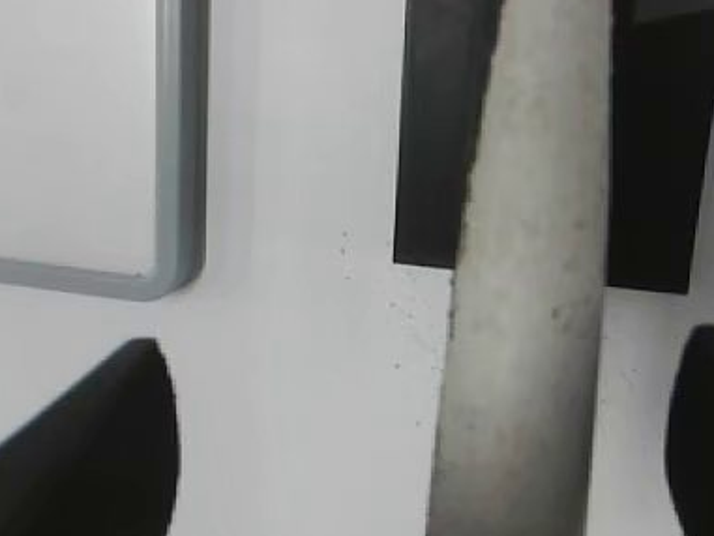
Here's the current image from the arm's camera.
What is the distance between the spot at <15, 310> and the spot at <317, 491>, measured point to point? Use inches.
Straight line: 4.2 in.
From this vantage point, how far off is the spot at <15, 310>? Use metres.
0.288 m, roughly.
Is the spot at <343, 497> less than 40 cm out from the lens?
Yep
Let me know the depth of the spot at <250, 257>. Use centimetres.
Close to 26.7 cm.
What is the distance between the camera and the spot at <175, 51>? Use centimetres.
It's about 24.5 cm away.
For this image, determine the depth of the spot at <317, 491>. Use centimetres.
28.7 cm from the camera.
